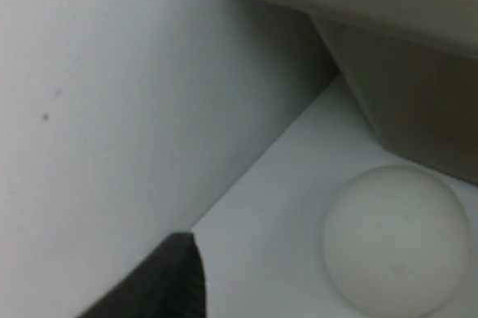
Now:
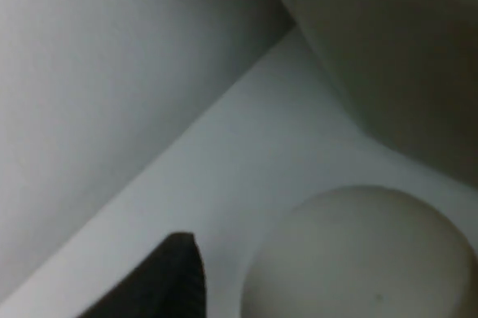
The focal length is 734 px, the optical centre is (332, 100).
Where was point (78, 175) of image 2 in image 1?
[201, 178]
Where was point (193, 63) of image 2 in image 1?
[269, 104]
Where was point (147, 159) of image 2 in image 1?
[241, 170]
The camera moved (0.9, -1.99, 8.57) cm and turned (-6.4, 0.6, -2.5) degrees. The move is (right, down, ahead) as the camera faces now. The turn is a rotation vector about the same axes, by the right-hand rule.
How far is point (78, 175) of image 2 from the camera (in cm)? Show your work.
In image 1: (201, 178)
Lens distortion: small
With the camera's turn undone = (201, 178) rotated by (6.4, -0.6, 2.5) degrees = (192, 90)
Shift in x = 192 − 78 = 114 px
Pixels from centre = 192 − 332 = -140 px
Depth = (focal length × move right − pixels from centre × move ahead) / shift = (734 × 0.9 − (-140) × 8.57) / 114 = (660.6 − (-1199.8)) / 114 = 1860.4 / 114 = 16.3 cm
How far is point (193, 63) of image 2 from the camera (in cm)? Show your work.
In image 1: (269, 104)
Lens distortion: small
With the camera's turn undone = (269, 104) rotated by (6.4, -0.6, 2.5) degrees = (263, 19)
Shift in x = 263 − 193 = 70 px
Pixels from centre = 263 − 332 = -69 px
Depth = (focal length × move right − pixels from centre × move ahead) / shift = (734 × 0.9 − (-69) × 8.57) / 70 = (660.6 − (-591.33)) / 70 = 1251.93 / 70 = 17.9 cm
